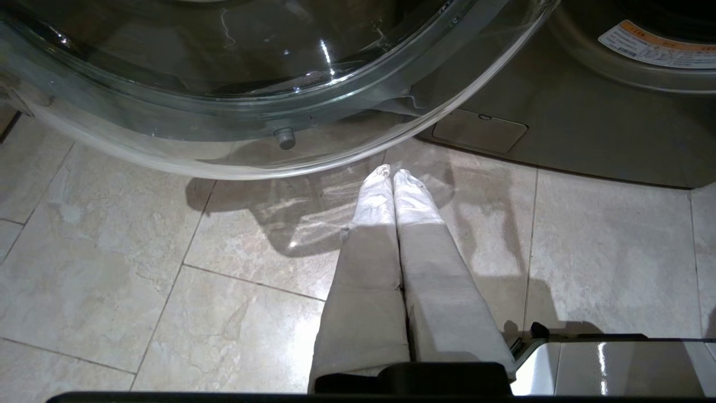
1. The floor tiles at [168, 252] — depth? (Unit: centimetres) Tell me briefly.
About 73.2 cm.
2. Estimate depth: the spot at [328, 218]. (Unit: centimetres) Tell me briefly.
75.8 cm, roughly.
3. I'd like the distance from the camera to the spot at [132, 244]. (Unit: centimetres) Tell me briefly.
I'd estimate 73.8 cm.
